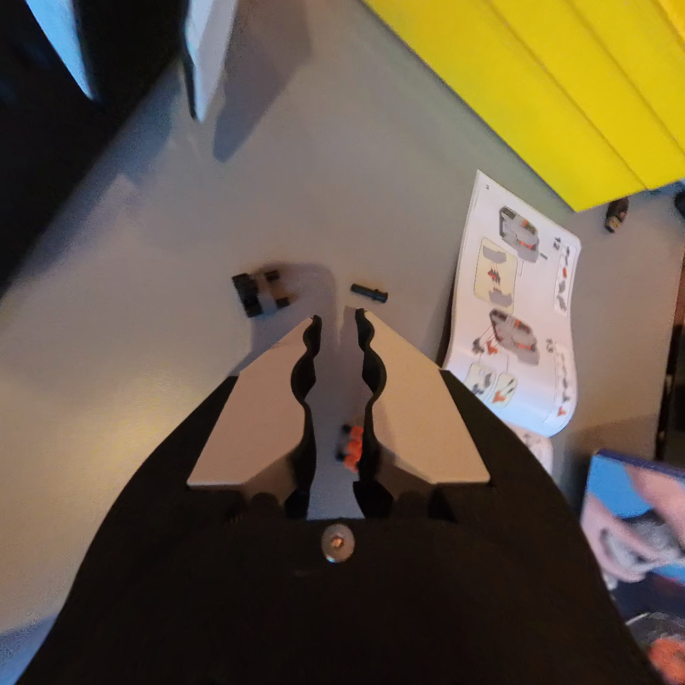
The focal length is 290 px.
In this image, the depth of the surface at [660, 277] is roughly 32.0 cm.
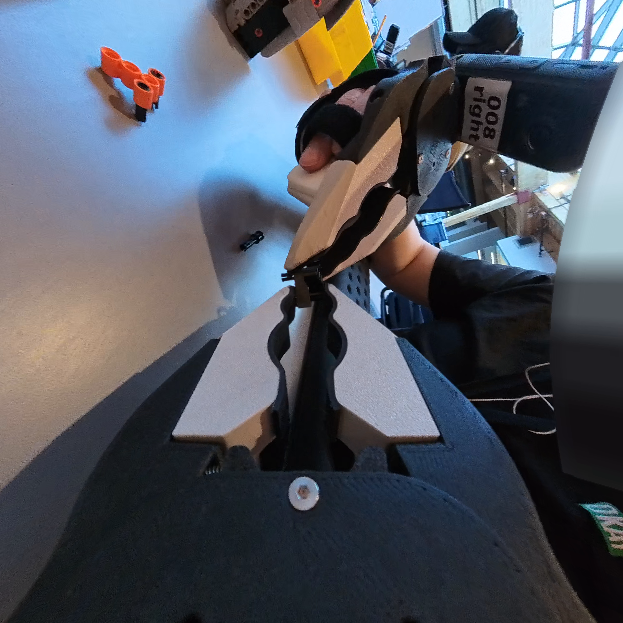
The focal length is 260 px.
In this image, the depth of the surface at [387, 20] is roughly 278.7 cm.
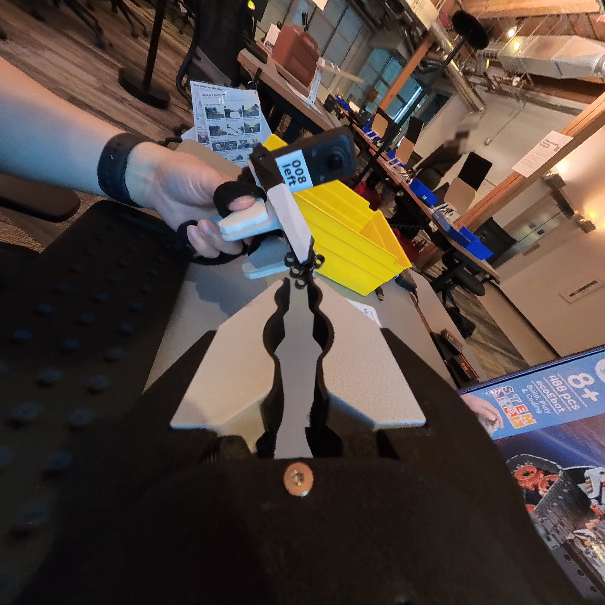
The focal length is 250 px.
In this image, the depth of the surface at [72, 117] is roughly 23.2 cm.
